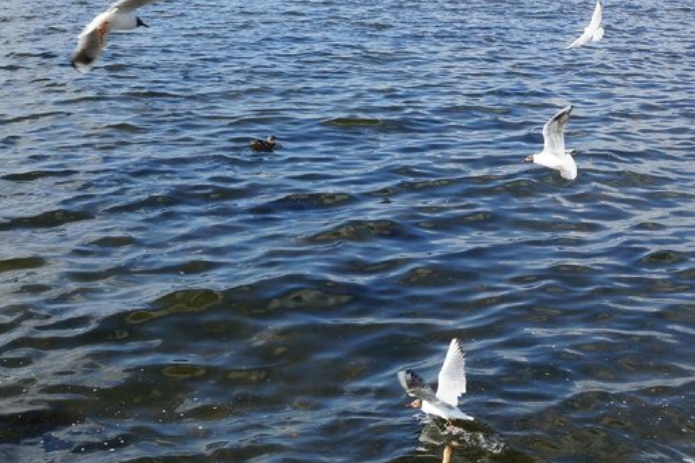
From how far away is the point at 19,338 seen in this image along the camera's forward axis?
1013 centimetres

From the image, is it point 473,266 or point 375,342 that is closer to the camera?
point 375,342

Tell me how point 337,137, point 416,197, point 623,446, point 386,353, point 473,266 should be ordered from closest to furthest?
1. point 623,446
2. point 386,353
3. point 473,266
4. point 416,197
5. point 337,137

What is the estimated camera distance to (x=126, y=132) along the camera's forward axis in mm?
17767

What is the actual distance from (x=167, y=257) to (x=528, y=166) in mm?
6973

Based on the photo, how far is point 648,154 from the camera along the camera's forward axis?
1723 cm

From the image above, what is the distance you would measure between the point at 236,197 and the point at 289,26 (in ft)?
60.2

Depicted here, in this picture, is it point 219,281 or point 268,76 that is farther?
point 268,76

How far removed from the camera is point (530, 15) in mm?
36511

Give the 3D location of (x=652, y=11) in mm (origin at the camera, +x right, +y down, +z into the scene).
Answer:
(13076, -9428, 39225)

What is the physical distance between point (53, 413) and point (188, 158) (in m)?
7.89

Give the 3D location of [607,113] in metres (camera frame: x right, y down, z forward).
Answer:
(5.69, -2.60, 20.30)

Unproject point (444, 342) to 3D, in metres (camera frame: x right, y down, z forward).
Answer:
(1.05, 1.17, 10.36)

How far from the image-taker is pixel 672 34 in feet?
107

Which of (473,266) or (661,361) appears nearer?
(661,361)

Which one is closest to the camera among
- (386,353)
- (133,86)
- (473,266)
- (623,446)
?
(623,446)

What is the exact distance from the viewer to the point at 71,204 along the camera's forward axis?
13.9 meters

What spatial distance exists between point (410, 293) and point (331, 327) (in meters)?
1.29

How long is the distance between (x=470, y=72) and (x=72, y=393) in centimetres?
1723

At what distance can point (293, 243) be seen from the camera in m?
12.7

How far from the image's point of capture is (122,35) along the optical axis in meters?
28.5

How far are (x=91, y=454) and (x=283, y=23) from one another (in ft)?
83.8

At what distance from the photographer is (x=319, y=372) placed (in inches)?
385
